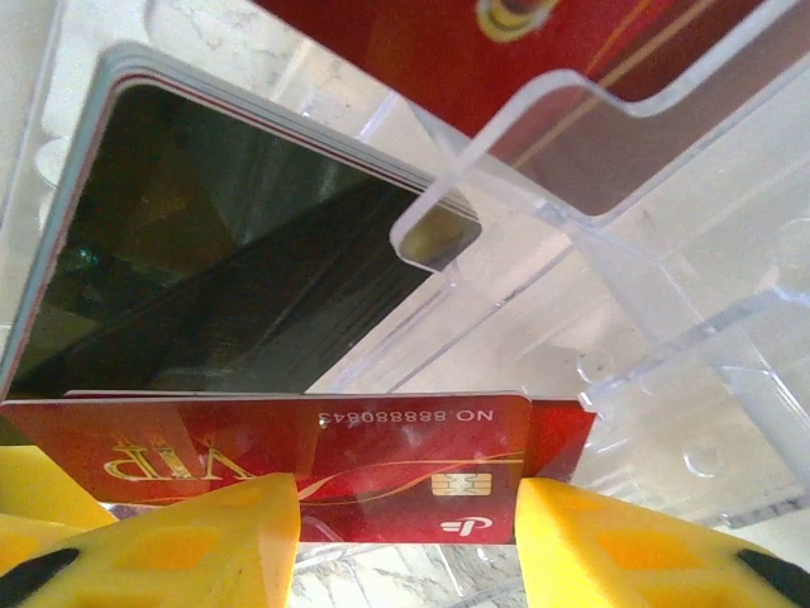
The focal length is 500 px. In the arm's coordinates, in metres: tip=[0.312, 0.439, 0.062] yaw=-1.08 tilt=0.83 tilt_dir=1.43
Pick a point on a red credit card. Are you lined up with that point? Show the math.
Red credit card: at (392, 468)
Where the gripper would land if it went straight down: (407, 500)
Offset right in the picture ≈ 0.003 m
Offset up in the picture ≈ 0.008 m
Picture right, in the arm's axes = (cos(yaw), sin(yaw)) = (cos(-1.08), sin(-1.08)) = (0.471, -0.882)
Picture up, in the arm's axes = (-sin(yaw), cos(yaw)) = (0.882, 0.471)
Move = offset right × picture right + offset up × picture up = 0.003 × (0.471, -0.882) + 0.008 × (0.882, 0.471) = (0.008, 0.001) m
Goal = tip + move = (0.312, 0.439) + (0.008, 0.001) = (0.320, 0.440) m
Length of the move = √(0.008² + 0.001²) = 0.008 m
Lined up (within 0.02 m)? 0.008 < 0.02, so yes
